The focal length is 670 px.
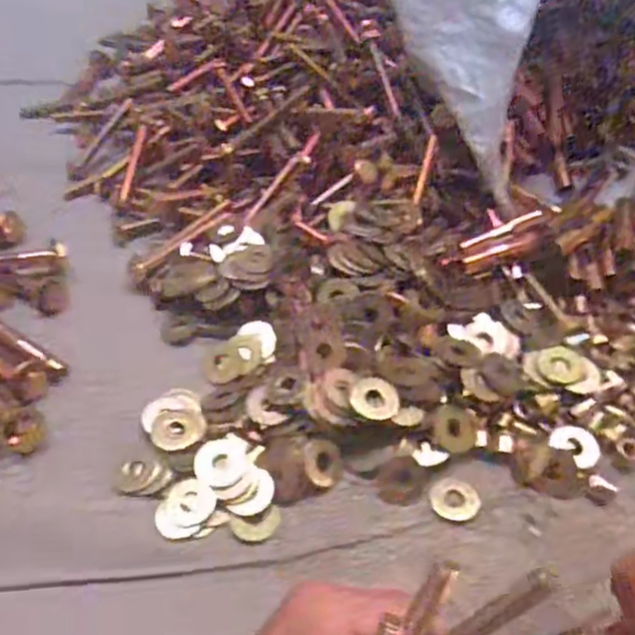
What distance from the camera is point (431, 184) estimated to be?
14.62 inches

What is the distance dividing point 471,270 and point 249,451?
0.463 feet

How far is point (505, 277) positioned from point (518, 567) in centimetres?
14.1

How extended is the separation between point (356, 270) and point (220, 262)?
7.4cm

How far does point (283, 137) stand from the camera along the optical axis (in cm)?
39.2

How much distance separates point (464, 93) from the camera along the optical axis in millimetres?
350

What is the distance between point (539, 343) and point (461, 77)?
144mm

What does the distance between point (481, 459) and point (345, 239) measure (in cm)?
12.1

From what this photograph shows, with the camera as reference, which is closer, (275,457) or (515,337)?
(275,457)

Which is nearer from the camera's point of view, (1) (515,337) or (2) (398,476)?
(2) (398,476)

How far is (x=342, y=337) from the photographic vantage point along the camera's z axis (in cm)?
30.9

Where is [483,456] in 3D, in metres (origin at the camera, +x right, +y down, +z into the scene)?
(0.073, 0.061, 0.297)

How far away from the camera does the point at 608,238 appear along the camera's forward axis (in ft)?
1.161

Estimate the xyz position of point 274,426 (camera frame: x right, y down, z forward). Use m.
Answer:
(-0.019, 0.048, 0.297)

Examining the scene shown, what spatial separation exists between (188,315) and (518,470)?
0.578 ft

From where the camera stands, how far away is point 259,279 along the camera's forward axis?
0.340 meters

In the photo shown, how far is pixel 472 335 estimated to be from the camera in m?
0.322

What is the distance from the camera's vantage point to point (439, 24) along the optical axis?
1.195 ft

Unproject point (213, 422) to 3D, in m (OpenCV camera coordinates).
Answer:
(-0.047, 0.047, 0.304)

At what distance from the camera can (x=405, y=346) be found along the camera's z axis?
31.1 cm

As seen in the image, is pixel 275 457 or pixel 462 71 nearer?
pixel 275 457
